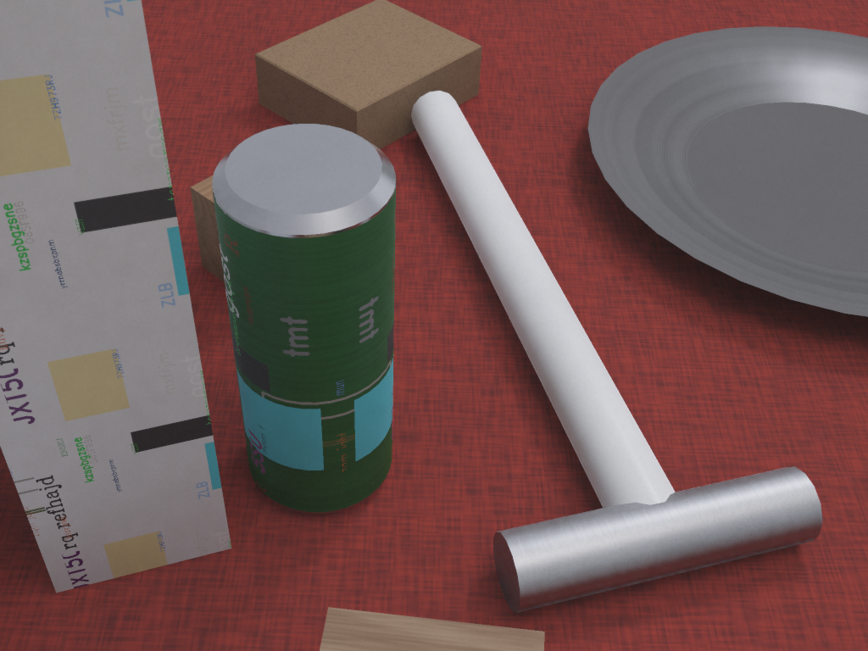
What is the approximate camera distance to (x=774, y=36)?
1.999ft

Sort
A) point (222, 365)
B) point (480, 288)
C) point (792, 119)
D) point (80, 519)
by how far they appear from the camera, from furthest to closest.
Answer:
point (792, 119) → point (480, 288) → point (222, 365) → point (80, 519)

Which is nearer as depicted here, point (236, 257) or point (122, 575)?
point (236, 257)

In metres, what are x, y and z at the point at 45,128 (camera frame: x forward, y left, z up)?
(0.238, 0.088, 0.045)

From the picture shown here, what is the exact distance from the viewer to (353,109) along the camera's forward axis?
51.7 cm

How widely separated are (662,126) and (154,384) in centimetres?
34.5

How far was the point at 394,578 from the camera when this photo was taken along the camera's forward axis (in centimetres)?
36.0

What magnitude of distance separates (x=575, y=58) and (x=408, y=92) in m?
0.13

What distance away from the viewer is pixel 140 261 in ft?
0.89

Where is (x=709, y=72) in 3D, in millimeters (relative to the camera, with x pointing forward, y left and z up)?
(591, -155, 142)

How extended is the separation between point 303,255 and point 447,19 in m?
0.40

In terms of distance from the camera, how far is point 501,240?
1.499 feet

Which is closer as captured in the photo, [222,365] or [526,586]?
[526,586]

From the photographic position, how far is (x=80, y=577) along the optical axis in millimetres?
349

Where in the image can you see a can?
[311, 309]

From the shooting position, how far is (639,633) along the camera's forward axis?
0.35m

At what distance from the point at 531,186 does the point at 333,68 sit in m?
0.12

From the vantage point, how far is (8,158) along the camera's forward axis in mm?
240
